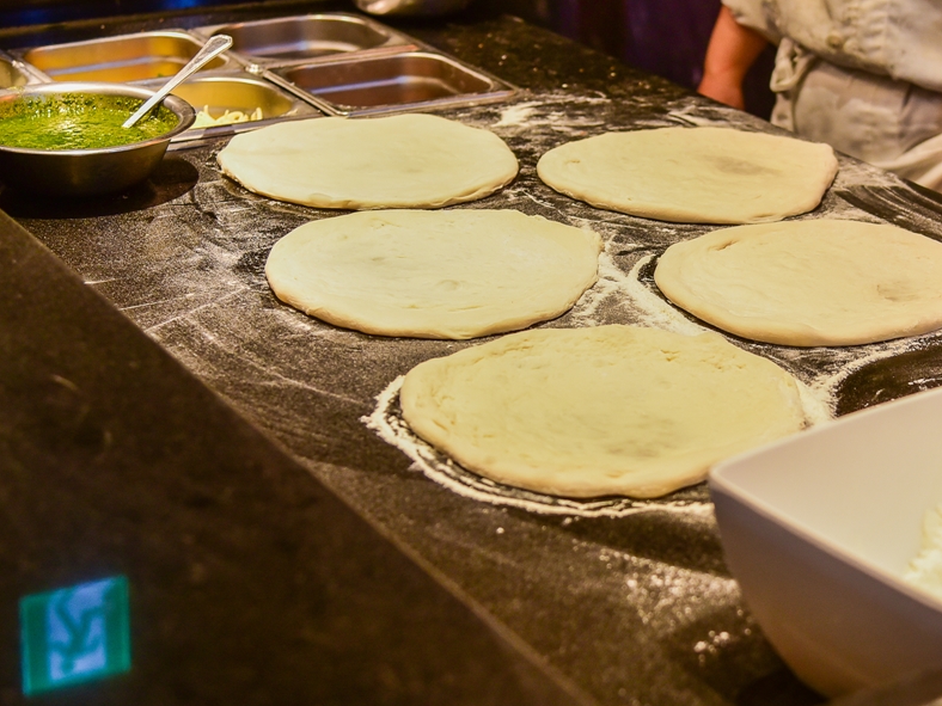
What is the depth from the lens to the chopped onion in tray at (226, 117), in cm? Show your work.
Edges: (194, 120), (262, 111)
Physical span parallel to the image plane ≈ 13.4 cm
Span in the image = √((262 - 194)² + (120 - 111)²) = 69 px
Focal length ≈ 1370 px
Depth = focal length × physical span / span in the image = 1370 × 13.4 / 69 = 266.1 cm
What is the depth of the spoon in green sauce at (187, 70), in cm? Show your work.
Edges: (121, 124), (230, 37)
Physical span parallel to the image plane ≈ 24.8 cm
Span in the image = √((230 - 121)² + (124 - 37)²) = 139 px
Depth = focal length × physical span / span in the image = 1370 × 24.8 / 139 = 244.4 cm
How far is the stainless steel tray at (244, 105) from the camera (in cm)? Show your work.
Edges: (172, 139), (318, 113)
Physical span parallel to the image plane ≈ 30.7 cm
Span in the image = √((318 - 172)² + (139 - 113)²) = 148 px
Depth = focal length × physical span / span in the image = 1370 × 30.7 / 148 = 284.2 cm
